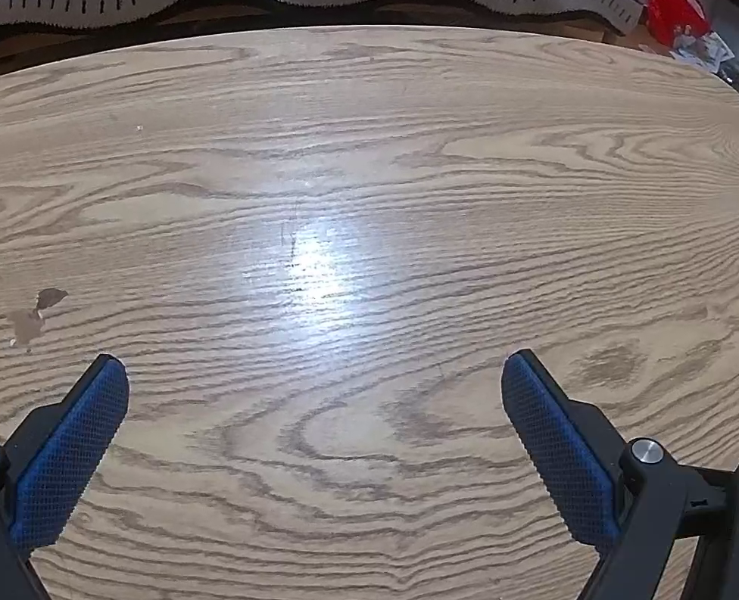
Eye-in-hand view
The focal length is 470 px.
<question>distance camera pixel (111, 135)
[A] 0.29 metres [B] 0.13 metres [C] 0.19 metres [D] 0.43 metres</question>
<answer>A</answer>
<question>What distance is pixel (226, 230) from the camera at?
[A] 0.15 metres [B] 0.26 metres</question>
<answer>B</answer>
<question>Is pixel (431, 154) nearer than 0.2 metres to the camera or not?
[A] Yes [B] No</question>
<answer>B</answer>
<question>Which is at less depth: pixel (468, 342) or pixel (121, 596)?
[A] pixel (468, 342) [B] pixel (121, 596)</question>
<answer>B</answer>
<question>i need the depth for pixel (438, 61)
[A] 0.82 metres [B] 0.39 metres</question>
<answer>B</answer>
<question>Could you tell me how far apart pixel (226, 230) and pixel (468, 342) really are?
[A] 0.15 metres [B] 0.07 metres</question>
<answer>A</answer>
